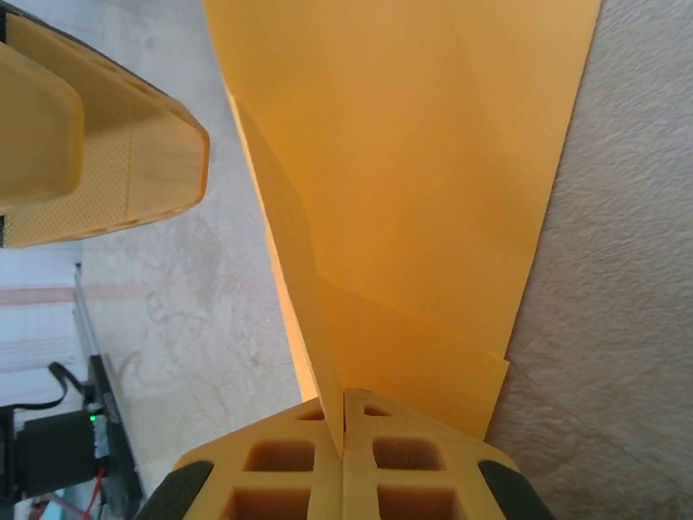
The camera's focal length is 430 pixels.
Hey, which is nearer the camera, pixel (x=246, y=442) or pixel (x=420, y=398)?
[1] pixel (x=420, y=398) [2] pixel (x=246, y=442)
[2] pixel (x=246, y=442)
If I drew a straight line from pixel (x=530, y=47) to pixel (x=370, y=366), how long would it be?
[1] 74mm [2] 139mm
[1] 74mm
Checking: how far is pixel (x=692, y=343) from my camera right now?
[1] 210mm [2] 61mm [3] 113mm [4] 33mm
[2] 61mm
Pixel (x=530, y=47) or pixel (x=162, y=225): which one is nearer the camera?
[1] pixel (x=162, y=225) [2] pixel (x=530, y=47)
[2] pixel (x=530, y=47)
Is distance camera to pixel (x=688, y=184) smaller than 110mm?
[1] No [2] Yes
[2] Yes
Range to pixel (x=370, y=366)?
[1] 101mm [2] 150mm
[1] 101mm
